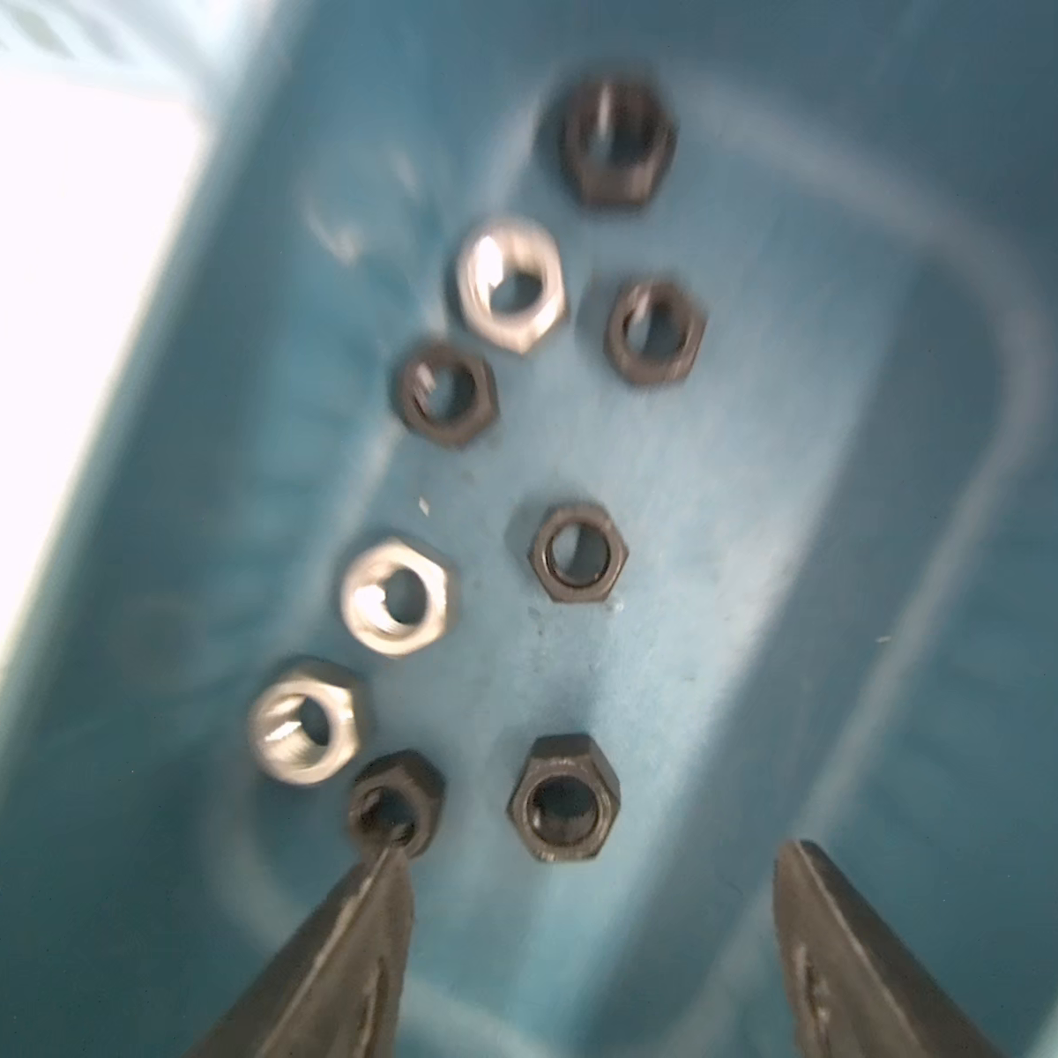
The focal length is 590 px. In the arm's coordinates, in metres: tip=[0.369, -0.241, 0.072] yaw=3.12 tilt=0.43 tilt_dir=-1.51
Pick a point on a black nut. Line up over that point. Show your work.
Black nut: at (566, 802)
Going straight down, the gripper lands at: (573, 753)
Error right in the image ≈ -0.002 m
Error up in the image ≈ -0.014 m
Image right, in the arm's axes = (cos(yaw), sin(yaw)) = (cos(3.12), sin(3.12)) = (-1.000, 0.022)
Image up, in the arm's axes = (-sin(yaw), cos(yaw)) = (-0.022, -1.000)
Move = error right × image right + error up × image up = -0.002 × (-1.000, 0.022) + (-0.014) × (-0.022, -1.000) = (0.002, 0.014) m
Goal = tip + move = (0.369, -0.241) + (0.002, 0.014) = (0.371, -0.227) m
Distance to move = √(0.002² + 0.014²) = 0.014 m
Lined up already (within 0.02 m)? 0.014 < 0.02, so yes
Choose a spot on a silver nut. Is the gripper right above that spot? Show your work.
Silver nut: at (513, 248)
Going straight down, the gripper lands at: (573, 753)
Error right in the image ≈ -0.013 m
Error up in the image ≈ 0.109 m
Image right, in the arm's axes = (cos(yaw), sin(yaw)) = (cos(3.12), sin(3.12)) = (-1.000, 0.022)
Image up, in the arm's axes = (-sin(yaw), cos(yaw)) = (-0.022, -1.000)
Move = error right × image right + error up × image up = -0.013 × (-1.000, 0.022) + 0.109 × (-0.022, -1.000) = (0.011, -0.109) m
Goal = tip + move = (0.369, -0.241) + (0.011, -0.109) = (0.380, -0.350) m
Distance to move = √(0.011² + (-0.109)²) = 0.110 m
Lined up (within 0.02 m)? 0.110 ≥ 0.02, so no
